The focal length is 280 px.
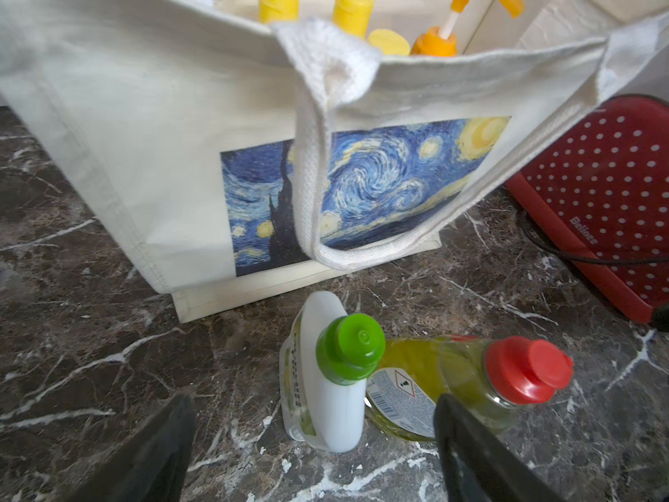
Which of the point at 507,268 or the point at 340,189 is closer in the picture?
the point at 340,189

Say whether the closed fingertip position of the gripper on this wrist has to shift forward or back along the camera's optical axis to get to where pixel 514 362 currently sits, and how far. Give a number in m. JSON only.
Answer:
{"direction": "forward", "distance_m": 0.049}

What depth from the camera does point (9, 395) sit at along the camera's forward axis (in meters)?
0.229

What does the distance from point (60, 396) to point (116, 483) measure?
0.284 metres

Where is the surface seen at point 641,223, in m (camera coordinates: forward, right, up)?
(0.387, 0.387, 0.033)

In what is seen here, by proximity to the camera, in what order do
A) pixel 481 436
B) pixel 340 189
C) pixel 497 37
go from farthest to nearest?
pixel 497 37 > pixel 340 189 > pixel 481 436

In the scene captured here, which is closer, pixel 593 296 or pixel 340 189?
pixel 340 189

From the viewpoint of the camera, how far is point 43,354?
9.76 inches

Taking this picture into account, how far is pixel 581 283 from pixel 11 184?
796 mm

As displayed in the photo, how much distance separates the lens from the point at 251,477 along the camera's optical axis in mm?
249

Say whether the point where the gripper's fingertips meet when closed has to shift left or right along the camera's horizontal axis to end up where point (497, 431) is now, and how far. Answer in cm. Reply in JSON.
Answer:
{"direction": "right", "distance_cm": 10.3}

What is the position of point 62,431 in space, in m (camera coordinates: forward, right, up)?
(0.228, -0.239, -0.149)

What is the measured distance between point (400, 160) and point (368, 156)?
0.102 feet

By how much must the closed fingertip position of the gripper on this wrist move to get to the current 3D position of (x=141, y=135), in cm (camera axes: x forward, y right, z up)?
(1.5, -7.2, 9.5)

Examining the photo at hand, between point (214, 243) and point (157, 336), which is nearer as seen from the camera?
point (214, 243)

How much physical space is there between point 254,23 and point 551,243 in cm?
55.5

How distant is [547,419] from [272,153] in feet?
1.359

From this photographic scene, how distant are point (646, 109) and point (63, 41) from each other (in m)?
0.533

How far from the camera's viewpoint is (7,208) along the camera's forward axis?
0.982 ft

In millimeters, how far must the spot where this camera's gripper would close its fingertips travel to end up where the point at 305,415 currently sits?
98

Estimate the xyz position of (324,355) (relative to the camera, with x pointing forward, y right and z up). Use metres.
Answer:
(0.137, -0.006, -0.048)

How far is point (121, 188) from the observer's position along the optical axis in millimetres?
122

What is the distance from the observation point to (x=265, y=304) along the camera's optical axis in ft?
1.064

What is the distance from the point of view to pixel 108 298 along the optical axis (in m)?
0.285

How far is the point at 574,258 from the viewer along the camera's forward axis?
0.446 meters

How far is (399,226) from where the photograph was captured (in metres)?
0.292

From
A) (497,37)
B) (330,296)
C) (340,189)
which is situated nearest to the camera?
(330,296)
